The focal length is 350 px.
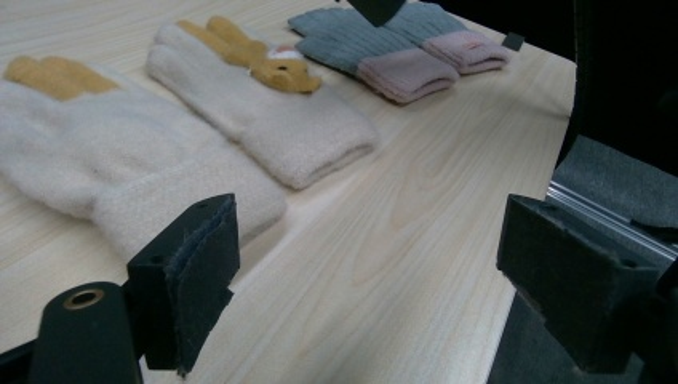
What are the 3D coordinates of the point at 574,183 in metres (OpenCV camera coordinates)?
(0.923, -0.035, 1.350)

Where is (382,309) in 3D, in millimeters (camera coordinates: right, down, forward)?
(20, 54, 158)

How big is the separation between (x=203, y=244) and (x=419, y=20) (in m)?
0.377

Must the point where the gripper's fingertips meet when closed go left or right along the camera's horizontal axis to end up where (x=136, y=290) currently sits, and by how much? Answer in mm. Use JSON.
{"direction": "left", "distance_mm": 46}

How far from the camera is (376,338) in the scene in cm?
14.9

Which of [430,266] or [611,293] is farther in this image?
[430,266]

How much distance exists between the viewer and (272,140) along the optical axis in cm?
20.1

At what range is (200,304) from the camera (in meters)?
0.072

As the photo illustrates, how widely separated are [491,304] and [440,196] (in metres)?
0.070

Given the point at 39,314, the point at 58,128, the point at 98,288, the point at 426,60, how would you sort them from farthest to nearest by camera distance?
1. the point at 426,60
2. the point at 58,128
3. the point at 39,314
4. the point at 98,288

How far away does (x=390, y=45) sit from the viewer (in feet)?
1.032

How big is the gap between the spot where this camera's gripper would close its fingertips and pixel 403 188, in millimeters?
104

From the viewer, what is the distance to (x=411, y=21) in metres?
0.365

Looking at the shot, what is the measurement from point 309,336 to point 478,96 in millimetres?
253

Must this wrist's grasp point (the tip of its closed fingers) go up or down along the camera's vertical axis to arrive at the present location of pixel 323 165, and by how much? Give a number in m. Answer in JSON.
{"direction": "up", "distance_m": 0.023}

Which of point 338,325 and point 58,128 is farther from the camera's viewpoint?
point 58,128

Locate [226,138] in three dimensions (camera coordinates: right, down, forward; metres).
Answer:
(-0.070, -0.033, 0.215)

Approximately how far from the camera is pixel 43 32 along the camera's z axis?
0.869ft

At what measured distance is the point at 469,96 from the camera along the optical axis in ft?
0.987

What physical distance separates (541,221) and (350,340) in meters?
0.096

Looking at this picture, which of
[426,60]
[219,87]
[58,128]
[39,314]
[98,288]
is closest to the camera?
[98,288]

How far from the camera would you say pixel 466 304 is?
166 mm

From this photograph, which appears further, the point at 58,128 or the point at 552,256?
the point at 58,128

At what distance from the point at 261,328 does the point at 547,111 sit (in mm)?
301

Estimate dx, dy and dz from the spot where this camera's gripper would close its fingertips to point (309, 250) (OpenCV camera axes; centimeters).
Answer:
(-2.4, 2.2, 6.0)

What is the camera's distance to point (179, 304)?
0.064m

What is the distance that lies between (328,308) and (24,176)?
5.93 inches
